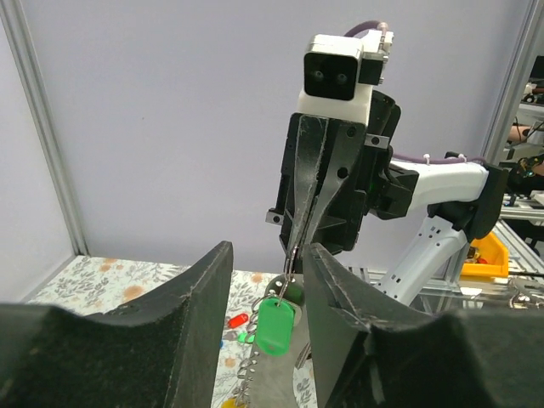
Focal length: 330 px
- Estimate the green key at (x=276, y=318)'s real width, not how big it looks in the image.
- 2.0 cm
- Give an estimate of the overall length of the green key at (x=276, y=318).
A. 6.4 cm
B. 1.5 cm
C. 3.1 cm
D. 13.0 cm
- C
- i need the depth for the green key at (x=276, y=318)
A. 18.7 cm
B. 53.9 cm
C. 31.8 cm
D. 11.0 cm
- A
